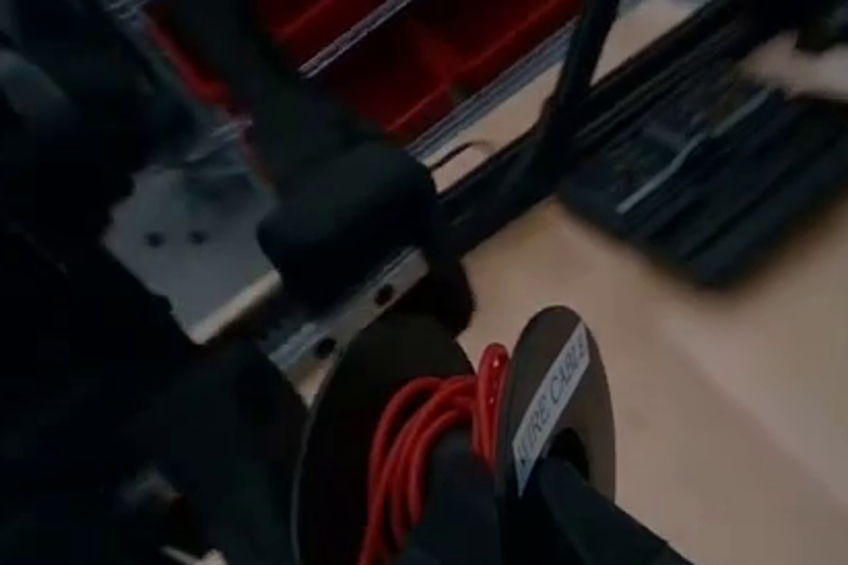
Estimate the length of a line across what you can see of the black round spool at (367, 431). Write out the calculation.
True size ≈ 5.5 cm
Opposite edges: (299, 557), (428, 320)
Size in the image = √((428 - 299)² + (557 - 320)²) = 270 px
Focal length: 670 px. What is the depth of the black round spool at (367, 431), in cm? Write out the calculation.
Distance = focal length × true size / size in the image = 670 × 5.5 / 270 = 13.6 cm
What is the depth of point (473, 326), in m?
0.504
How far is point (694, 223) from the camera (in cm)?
43.9
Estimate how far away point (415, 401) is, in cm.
13.2
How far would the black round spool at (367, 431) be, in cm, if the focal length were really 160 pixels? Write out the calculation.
Distance = focal length × true size / size in the image = 160 × 5.5 / 270 = 3.3 cm
